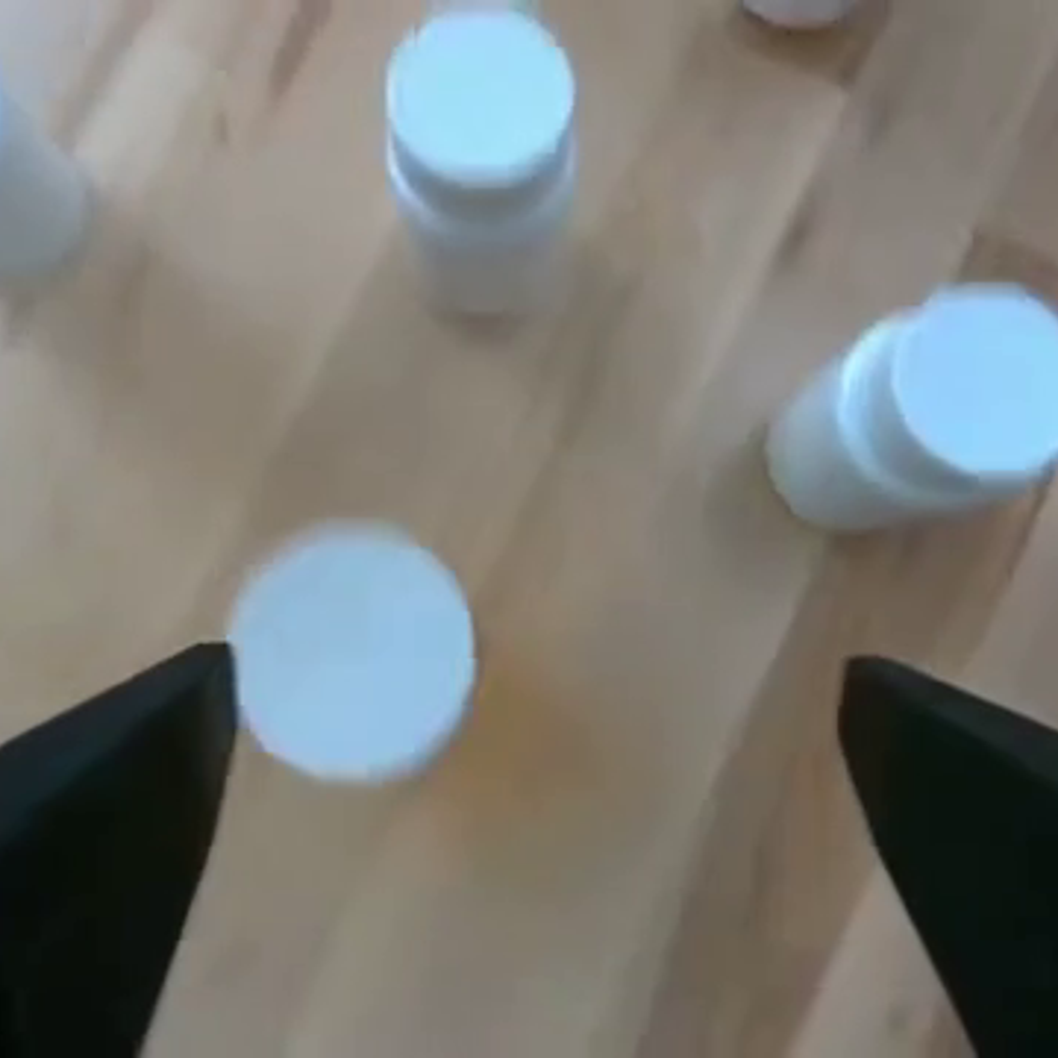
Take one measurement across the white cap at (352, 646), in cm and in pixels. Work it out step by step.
True span ≈ 4.5 cm
Opposite edges: (352, 524), (352, 780)
Span in pixels = 780 - 524 = 256 px
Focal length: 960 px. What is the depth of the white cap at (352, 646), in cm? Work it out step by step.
Distance = focal length · true span / span in pixels = 960 · 4.5 / 256 = 16.9 cm
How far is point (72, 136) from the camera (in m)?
0.25
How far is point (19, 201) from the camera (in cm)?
21.9
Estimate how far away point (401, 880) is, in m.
0.23
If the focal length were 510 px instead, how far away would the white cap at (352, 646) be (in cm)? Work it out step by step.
Distance = focal length · true span / span in pixels = 510 · 4.5 / 256 = 9.0 cm
